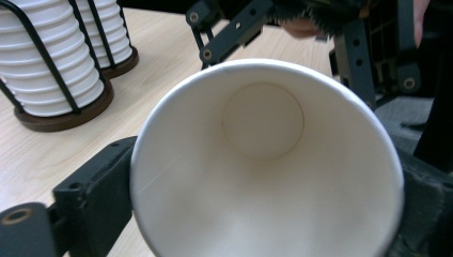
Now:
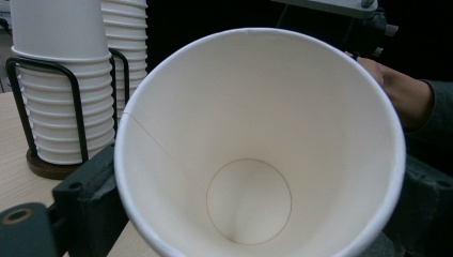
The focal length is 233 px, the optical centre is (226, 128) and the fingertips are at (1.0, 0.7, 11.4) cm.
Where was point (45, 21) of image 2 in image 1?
out of view
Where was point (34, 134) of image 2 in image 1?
[11, 89]
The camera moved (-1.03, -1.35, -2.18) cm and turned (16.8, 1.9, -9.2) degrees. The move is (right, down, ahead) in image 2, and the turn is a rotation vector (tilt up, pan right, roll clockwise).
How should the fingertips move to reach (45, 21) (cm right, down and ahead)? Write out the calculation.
Same point in image 1: out of view, so can't triangulate
Depth by eye ≈ 20.9 cm
Right of the camera ≈ -16.5 cm
Down from the camera ≈ -9.7 cm
From the fingertips = (right, down, depth) − fingertips = (-16.5, -9.7, 20.9) − (1.0, 0.7, 11.4) = (-17.5, -10.4, 9.5) cm
Between the fingers? no
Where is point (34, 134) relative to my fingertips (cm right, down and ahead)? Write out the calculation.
Same point in image 1: (11, 89)
Lens distortion: small
Without the rotation = (11, 89) rotated by (-16.8, -1.9, 9.2) degrees = (6, 123)
Disparity in x = 6 − 34 = -28 px
Pixels from centre = 6 − 226 = -220 px
Depth = (focal length × move right − pixels from centre × move ahead) / disparity = (233 × (-1.03) − (-220) × (-2.18)) / (-28) = (-239.99 − 479.6) / (-28) = -719.59 / (-28) = 25.7 cm
Right of the camera ≈ -21.4 cm
Down from the camera ≈ 0.6 cm
From the fingertips = (right, down, depth) − fingertips = (-21.4, 0.6, 25.7) − (1.0, 0.7, 11.4) = (-22.4, -0.1, 14.3) cm
Between the fingers? no
